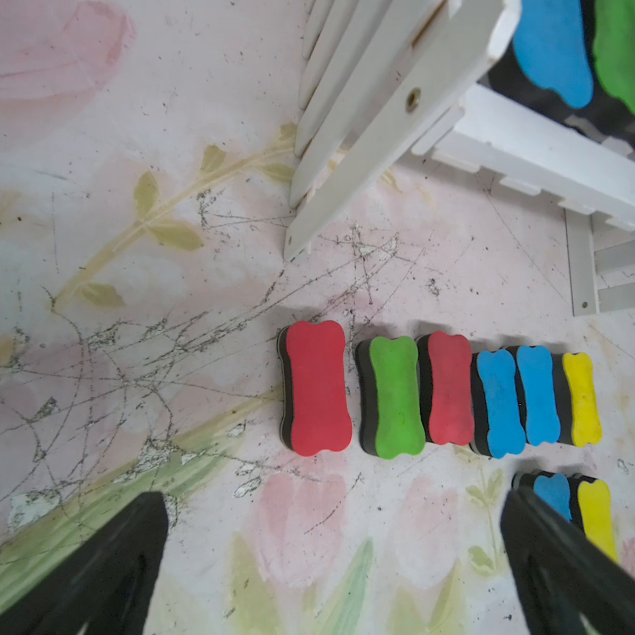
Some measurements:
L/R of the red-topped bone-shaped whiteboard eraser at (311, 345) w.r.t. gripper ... Left.
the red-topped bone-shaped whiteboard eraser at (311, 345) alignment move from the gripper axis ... Left 0.014 m / down 0.024 m.
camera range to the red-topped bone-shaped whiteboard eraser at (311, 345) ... 0.209 m.
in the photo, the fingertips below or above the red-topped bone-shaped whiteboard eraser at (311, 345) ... Below.
